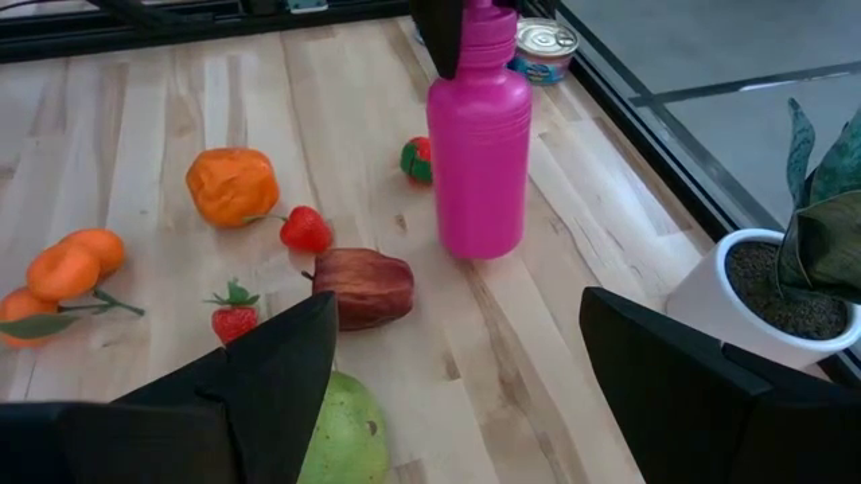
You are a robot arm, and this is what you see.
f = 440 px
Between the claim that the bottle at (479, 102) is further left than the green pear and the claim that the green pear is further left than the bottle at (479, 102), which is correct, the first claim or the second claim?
the second claim
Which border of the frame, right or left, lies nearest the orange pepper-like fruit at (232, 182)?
left
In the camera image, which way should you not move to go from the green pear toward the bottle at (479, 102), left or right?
left
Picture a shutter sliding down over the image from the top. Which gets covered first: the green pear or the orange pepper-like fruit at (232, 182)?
the orange pepper-like fruit
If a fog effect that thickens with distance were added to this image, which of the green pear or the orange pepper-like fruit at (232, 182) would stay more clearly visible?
the green pear
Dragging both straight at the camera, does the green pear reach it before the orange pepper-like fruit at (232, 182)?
yes
